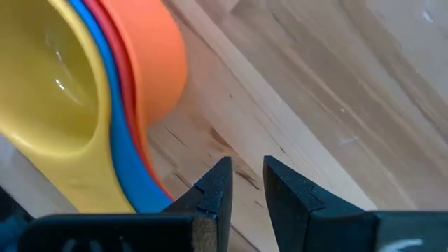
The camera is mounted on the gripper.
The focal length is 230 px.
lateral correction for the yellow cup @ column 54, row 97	left
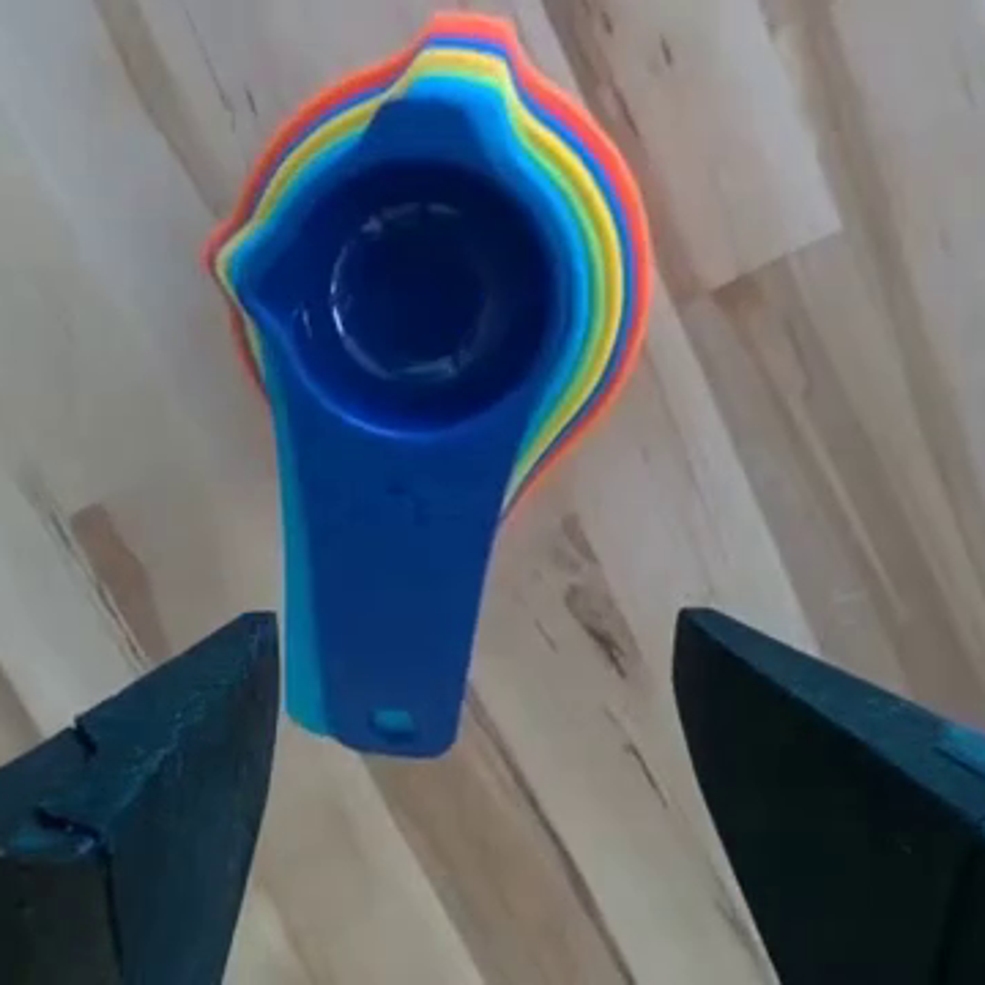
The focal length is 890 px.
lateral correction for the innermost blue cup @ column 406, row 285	left
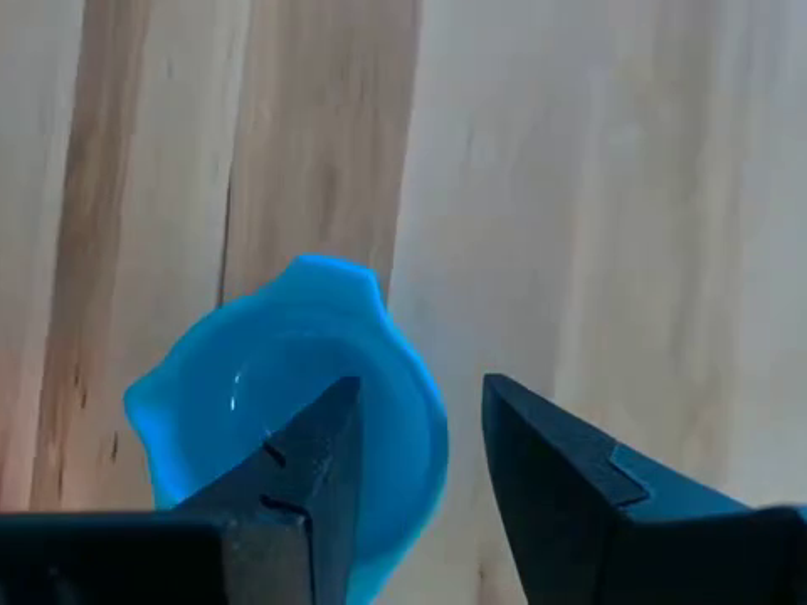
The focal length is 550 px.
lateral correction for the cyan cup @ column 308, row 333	left
